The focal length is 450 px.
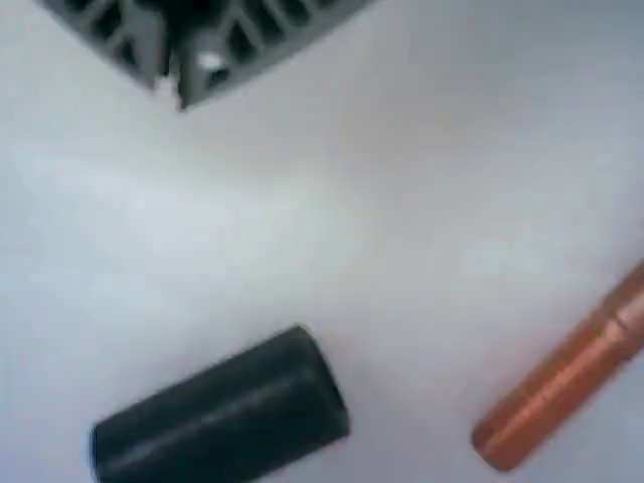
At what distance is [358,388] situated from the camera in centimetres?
15.8

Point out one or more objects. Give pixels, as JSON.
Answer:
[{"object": "loose sleeve", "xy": [222, 413]}]
